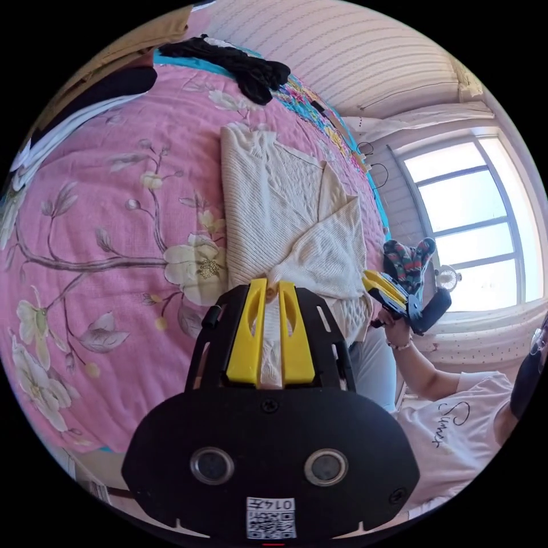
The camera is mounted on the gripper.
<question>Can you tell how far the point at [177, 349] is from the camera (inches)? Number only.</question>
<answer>6.0</answer>
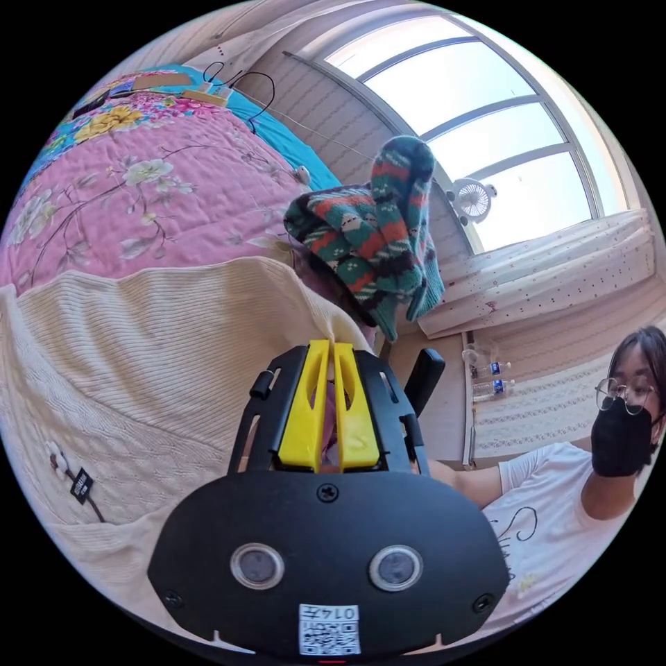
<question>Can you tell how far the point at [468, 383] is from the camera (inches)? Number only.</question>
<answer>41.1</answer>
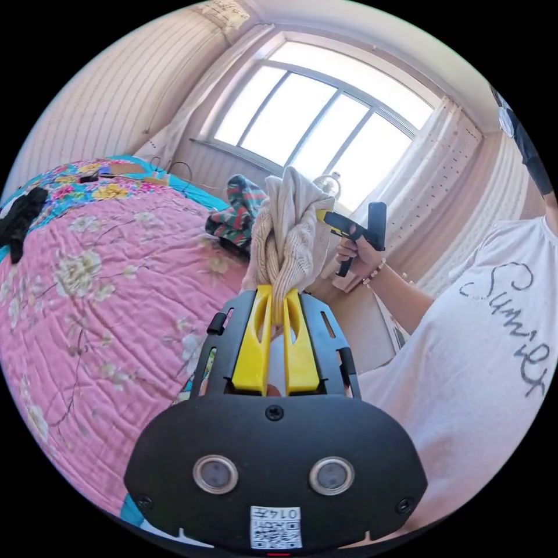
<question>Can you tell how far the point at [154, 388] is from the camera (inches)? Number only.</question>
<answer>8.8</answer>
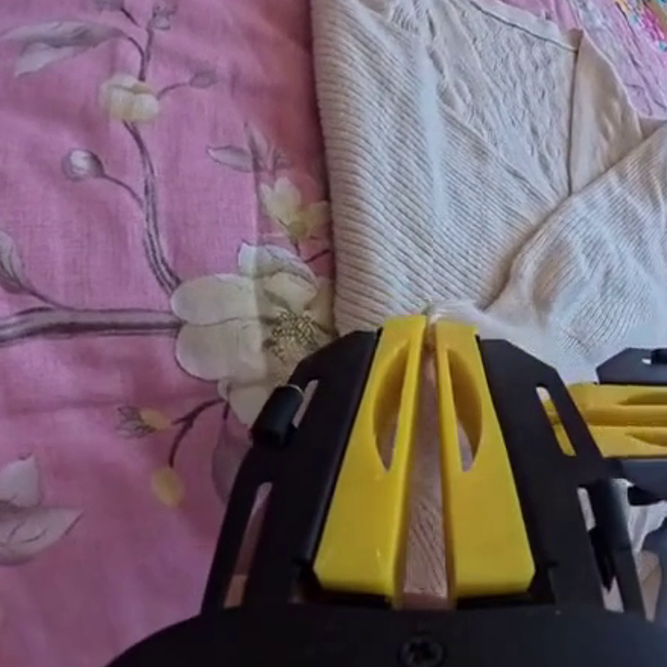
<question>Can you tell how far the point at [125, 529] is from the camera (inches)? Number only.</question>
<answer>6.2</answer>
